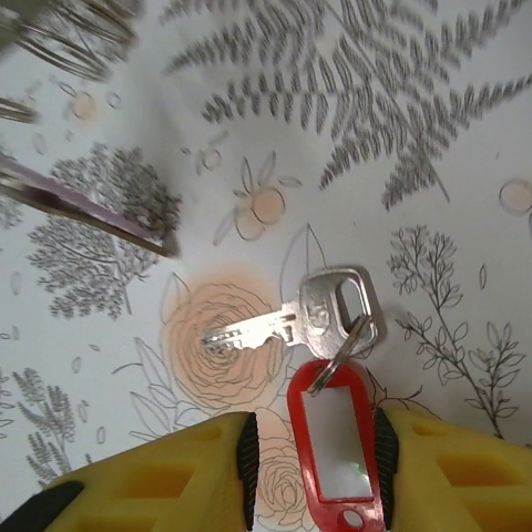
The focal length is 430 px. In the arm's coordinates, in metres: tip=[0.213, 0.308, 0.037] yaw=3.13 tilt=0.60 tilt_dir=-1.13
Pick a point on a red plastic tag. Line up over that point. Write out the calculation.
Red plastic tag: at (337, 450)
Where the gripper would land: (339, 408)
Offset right in the picture: about -0.002 m
Offset up in the picture: about -0.011 m
Picture right, in the arm's axes = (cos(yaw), sin(yaw)) = (cos(3.13), sin(3.13)) = (-1.000, 0.012)
Picture up, in the arm's axes = (-sin(yaw), cos(yaw)) = (-0.012, -1.000)
Move = offset right * picture right + offset up * picture up = -0.002 * (-1.000, 0.012) + (-0.011) * (-0.012, -1.000) = (0.002, 0.011) m
Goal = tip + move = (0.213, 0.308) + (0.002, 0.011) = (0.215, 0.319) m
Distance to move = sqrt(0.002^2 + 0.011^2) = 0.011 m
Lined up already (within 0.02 m)? 0.011 < 0.02, so yes
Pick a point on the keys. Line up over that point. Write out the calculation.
Keys: at (331, 305)
Where the gripper would land: (339, 408)
Offset right in the picture: about -0.002 m
Offset up in the picture: about 0.027 m
Picture right, in the arm's axes = (cos(yaw), sin(yaw)) = (cos(3.13), sin(3.13)) = (-1.000, 0.012)
Picture up, in the arm's axes = (-sin(yaw), cos(yaw)) = (-0.012, -1.000)
Move = offset right * picture right + offset up * picture up = -0.002 * (-1.000, 0.012) + 0.027 * (-0.012, -1.000) = (0.002, -0.027) m
Goal = tip + move = (0.213, 0.308) + (0.002, -0.027) = (0.215, 0.281) m
Distance to move = sqrt(0.002^2 + (-0.027)^2) = 0.027 m
Lined up already (within 0.02 m)? 0.027 >= 0.02, so no
